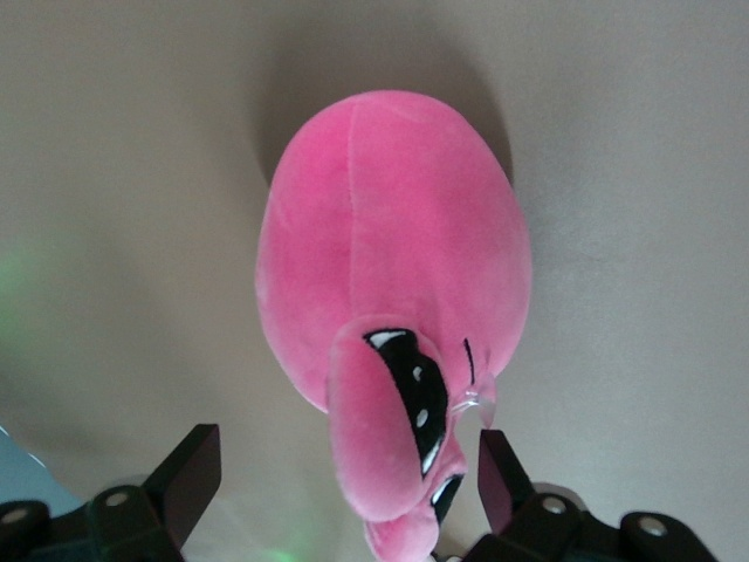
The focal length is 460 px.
Query: Relative to the gripper's current aim, how far over and up or down is the pink toy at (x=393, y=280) (m)?
Result: 0.016m to the right and 0.064m up
Query: Report the depth value at the pink toy. Give it in m.
Result: 0.163m
